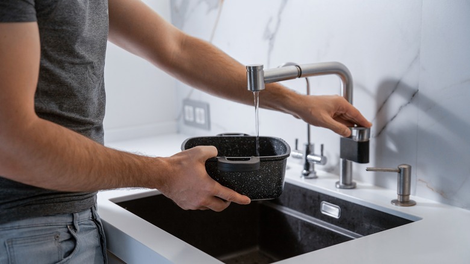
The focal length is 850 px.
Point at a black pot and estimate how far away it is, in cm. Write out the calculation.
Location: (246, 164)
Edge pixels: (182, 143), (284, 176)
Span in the image = sqrt((284 - 182)^2 + (176 - 143)^2) = 107 px
Actual span: about 20.2 cm
Depth = focal length * actual span / span in the image = 850 * 20.2 / 107 = 160.5 cm
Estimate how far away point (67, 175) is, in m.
1.51
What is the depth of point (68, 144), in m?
1.50
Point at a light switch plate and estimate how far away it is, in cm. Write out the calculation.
Location: (196, 114)
Edge pixels: (184, 99), (209, 129)
Span in the image = sqrt((209 - 184)^2 + (129 - 99)^2) = 39 px
Actual span: about 12.3 cm
Depth = focal length * actual span / span in the image = 850 * 12.3 / 39 = 268.1 cm
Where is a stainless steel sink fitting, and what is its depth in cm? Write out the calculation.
Location: (304, 72)
Edge pixels: (260, 64), (355, 187)
Span in the image = sqrt((355 - 260)^2 + (187 - 64)^2) = 155 px
Actual span: about 33.1 cm
Depth = focal length * actual span / span in the image = 850 * 33.1 / 155 = 181.5 cm
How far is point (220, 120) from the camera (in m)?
2.51
